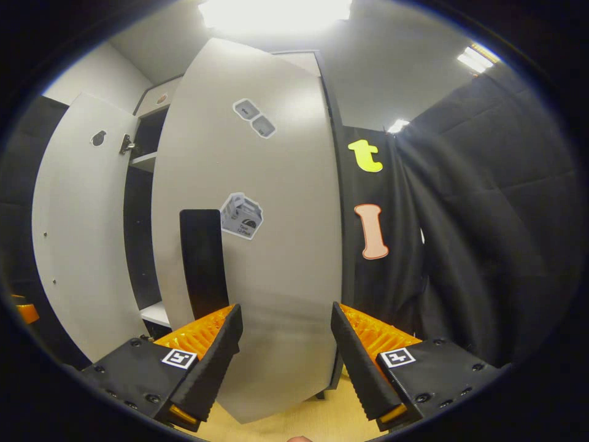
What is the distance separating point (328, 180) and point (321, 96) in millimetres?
194

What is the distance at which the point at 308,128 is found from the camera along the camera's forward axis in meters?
0.277

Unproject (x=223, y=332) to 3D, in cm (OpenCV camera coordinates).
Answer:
(-4.4, 7.9, 9.8)

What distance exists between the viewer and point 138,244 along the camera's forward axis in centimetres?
40.3

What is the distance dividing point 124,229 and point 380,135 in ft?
4.683

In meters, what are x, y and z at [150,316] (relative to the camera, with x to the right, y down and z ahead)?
(-0.363, 0.273, 0.336)

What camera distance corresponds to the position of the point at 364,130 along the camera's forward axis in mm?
1118

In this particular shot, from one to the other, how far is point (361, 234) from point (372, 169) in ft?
1.454

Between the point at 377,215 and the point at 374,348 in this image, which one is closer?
the point at 374,348

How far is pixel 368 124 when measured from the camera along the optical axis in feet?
3.673

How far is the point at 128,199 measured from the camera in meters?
0.371

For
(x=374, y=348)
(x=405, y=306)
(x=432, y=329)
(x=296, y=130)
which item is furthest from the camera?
(x=405, y=306)

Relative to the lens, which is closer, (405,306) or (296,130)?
(296,130)

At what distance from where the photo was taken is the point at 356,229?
0.937 m

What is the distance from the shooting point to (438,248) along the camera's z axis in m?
0.732

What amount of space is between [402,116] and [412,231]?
35.95 inches

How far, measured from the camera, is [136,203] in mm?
402

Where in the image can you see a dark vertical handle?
(202, 261)
